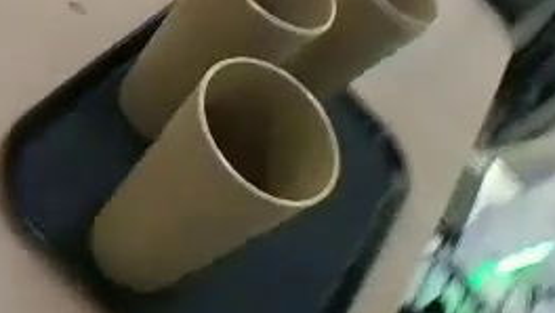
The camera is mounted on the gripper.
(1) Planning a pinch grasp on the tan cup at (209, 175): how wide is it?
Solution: ~2.8 inches
